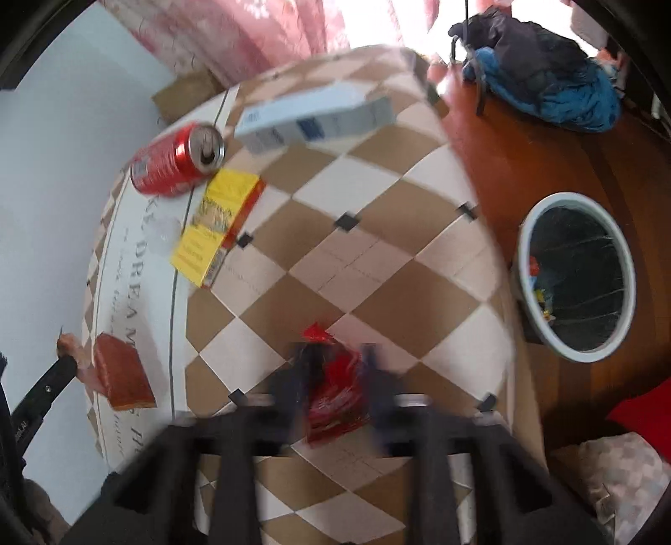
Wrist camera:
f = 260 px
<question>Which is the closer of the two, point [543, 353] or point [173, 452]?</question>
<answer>Point [173, 452].</answer>
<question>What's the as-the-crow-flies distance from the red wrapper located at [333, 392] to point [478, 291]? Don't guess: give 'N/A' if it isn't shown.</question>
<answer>0.098 m.</answer>
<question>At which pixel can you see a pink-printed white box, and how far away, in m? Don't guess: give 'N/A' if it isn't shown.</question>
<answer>N/A</answer>
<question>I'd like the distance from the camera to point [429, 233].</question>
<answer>0.148 m.</answer>
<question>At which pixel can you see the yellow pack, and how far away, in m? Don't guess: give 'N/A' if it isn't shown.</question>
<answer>[218, 222], 0.192 m</answer>
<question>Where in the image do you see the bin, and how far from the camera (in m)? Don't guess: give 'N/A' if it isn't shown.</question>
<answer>[524, 268], 0.264 m</answer>
